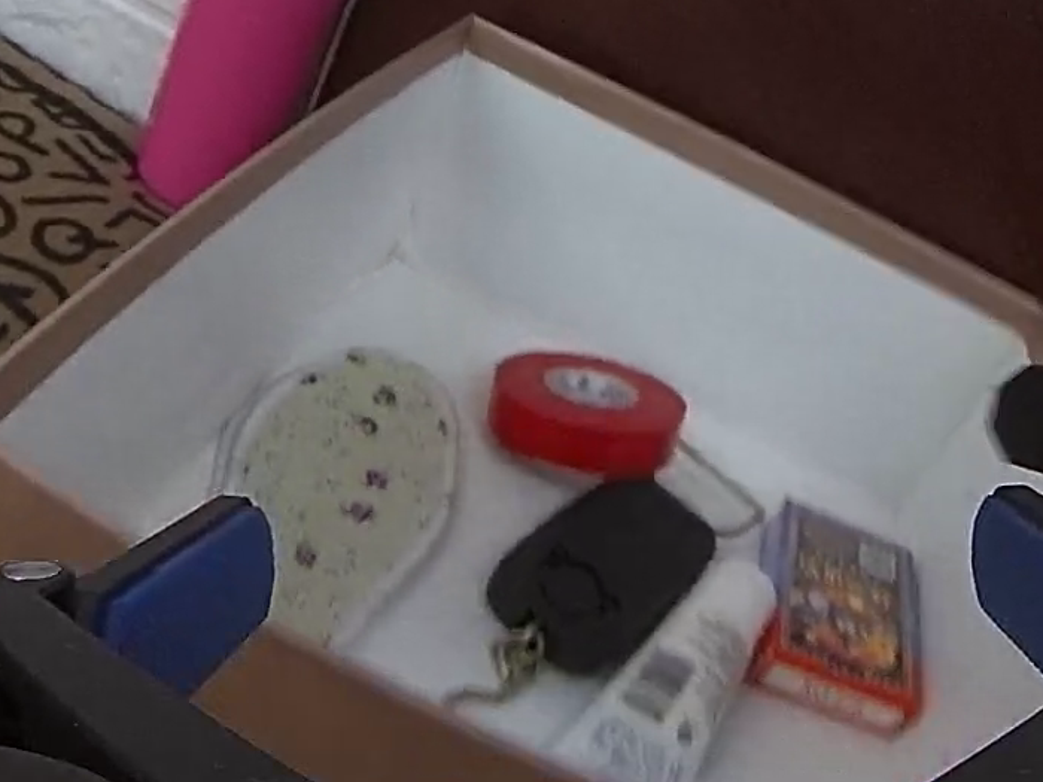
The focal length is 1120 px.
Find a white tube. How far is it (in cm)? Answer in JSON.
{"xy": [681, 679], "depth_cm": 31.8}
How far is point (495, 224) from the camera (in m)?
0.462
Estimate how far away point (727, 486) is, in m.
0.425
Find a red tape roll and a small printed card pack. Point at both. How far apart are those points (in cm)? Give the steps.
Red tape roll: pixel (592, 407), depth ~ 39.8 cm
Small printed card pack: pixel (841, 620), depth ~ 37.3 cm
Gap in the image plane ~ 11.5 cm
Depth gap = 39.8 - 37.3 = 2.5 cm
Distance = sqrt(gap in the image plane**2 + depth gap**2) = sqrt(11.5**2 + 2.5**2) = 11.8 cm
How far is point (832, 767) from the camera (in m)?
0.332
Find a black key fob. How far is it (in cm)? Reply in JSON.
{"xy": [602, 575], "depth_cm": 34.4}
